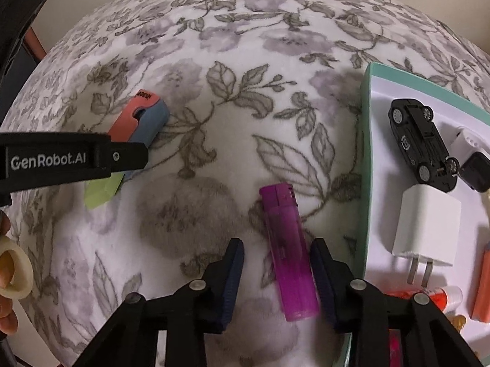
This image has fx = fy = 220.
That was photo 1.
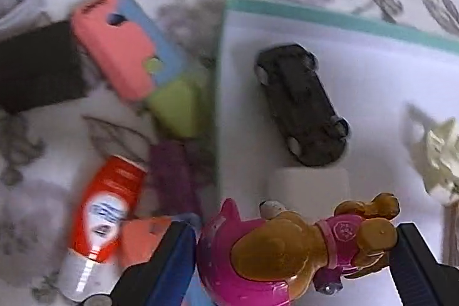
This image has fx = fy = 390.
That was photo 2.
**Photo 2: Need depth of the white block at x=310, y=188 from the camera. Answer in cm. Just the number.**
19.3

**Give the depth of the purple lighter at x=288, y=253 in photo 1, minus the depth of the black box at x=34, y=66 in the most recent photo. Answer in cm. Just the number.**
-3.6

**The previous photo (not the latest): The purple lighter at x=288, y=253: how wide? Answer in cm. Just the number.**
2.0

